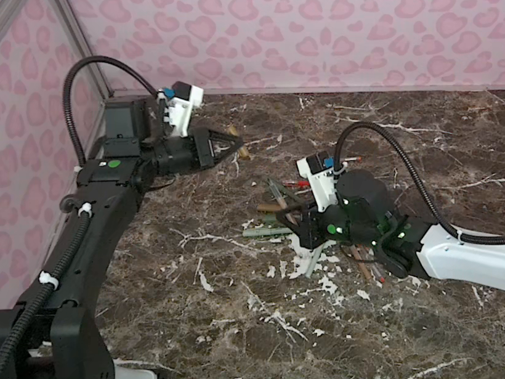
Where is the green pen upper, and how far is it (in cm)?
(307, 203), 75.4 cm
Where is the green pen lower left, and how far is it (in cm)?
(260, 231), 96.3 cm
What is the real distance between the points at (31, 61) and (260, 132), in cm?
52.2
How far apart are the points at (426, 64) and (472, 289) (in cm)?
58.0
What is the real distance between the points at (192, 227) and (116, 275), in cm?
17.1
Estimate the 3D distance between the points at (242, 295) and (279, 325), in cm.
9.1
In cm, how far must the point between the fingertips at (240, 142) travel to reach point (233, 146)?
2.4
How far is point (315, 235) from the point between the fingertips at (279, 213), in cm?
10.5
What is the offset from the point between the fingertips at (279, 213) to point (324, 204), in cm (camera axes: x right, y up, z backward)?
7.5, 2.8, 7.4
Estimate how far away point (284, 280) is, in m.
0.907
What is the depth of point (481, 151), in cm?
110.7
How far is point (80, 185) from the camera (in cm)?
57.7
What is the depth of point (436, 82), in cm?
126.2
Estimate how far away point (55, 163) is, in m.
1.056
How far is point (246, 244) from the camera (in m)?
0.954
